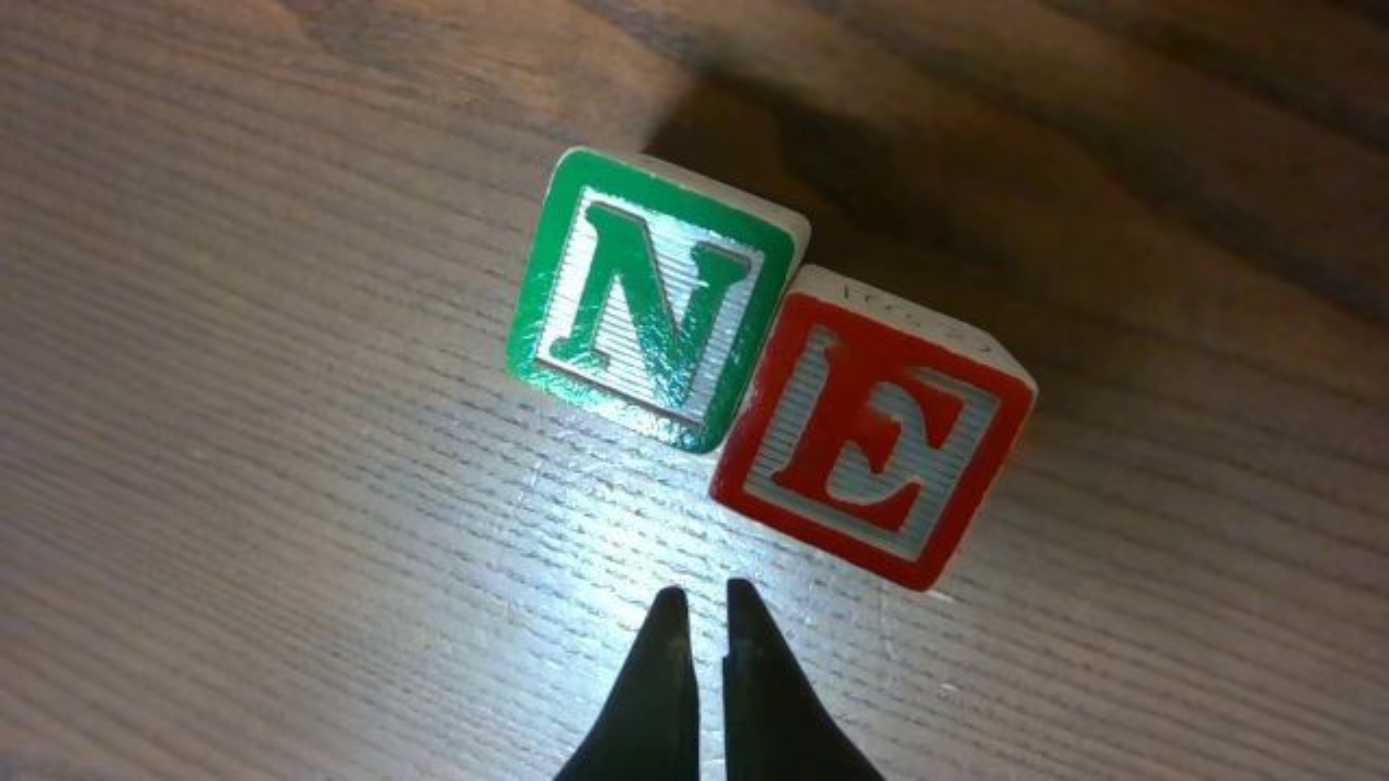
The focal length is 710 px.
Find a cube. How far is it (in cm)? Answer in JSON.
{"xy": [667, 250], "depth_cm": 8.1}
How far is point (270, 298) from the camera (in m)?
0.13
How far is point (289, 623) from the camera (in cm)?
14.9
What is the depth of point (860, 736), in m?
0.13
